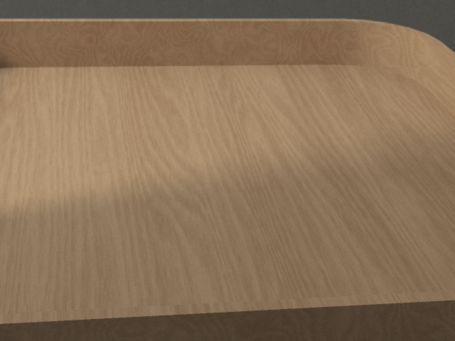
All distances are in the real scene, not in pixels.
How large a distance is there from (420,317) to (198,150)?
0.175 m

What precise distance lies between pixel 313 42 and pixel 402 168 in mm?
144

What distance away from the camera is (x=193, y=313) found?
0.821 ft

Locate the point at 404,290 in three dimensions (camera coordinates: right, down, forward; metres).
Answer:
(0.060, 0.041, 0.315)

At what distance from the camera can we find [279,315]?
255 mm

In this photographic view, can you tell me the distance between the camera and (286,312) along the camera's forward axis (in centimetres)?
25.5

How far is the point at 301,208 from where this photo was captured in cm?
36.8

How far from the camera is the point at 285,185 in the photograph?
1.269ft

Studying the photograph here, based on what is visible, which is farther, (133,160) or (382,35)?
(382,35)

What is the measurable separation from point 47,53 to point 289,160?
17.2 centimetres

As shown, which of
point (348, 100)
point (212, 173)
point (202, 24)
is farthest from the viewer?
point (202, 24)

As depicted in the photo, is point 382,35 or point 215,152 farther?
point 382,35

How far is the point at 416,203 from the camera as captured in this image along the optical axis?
0.376 metres

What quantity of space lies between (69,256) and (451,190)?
165mm

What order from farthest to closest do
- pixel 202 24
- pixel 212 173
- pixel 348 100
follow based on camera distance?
pixel 202 24 → pixel 348 100 → pixel 212 173

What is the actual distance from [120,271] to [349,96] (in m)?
0.212

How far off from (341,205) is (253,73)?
0.537 feet

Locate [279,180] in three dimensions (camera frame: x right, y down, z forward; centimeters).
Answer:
(2.2, 0.4, 39.0)

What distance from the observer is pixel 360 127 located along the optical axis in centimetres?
44.9

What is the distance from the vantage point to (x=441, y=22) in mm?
644

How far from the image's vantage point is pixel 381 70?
0.531 m

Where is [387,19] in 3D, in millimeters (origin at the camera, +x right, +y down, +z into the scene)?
(112, -106, 645)

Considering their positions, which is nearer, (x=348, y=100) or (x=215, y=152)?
(x=215, y=152)
